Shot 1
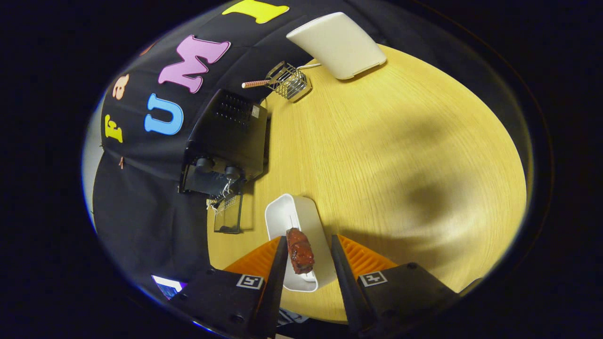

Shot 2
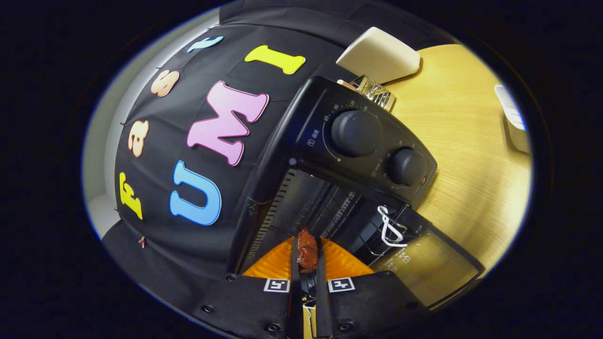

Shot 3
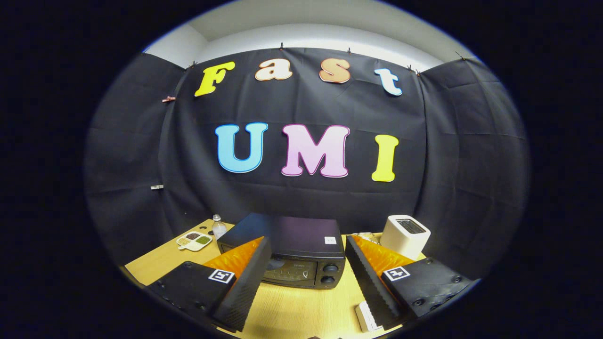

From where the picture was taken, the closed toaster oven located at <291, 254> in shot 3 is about 31.1 centimeters away.
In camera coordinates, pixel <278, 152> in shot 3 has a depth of 83.0 centimeters.
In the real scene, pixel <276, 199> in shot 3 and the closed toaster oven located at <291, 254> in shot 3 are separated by 55.6 centimeters, point to point.
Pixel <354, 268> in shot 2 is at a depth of 7.9 centimeters.
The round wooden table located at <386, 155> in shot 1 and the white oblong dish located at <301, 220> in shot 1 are 14.0 centimeters apart.
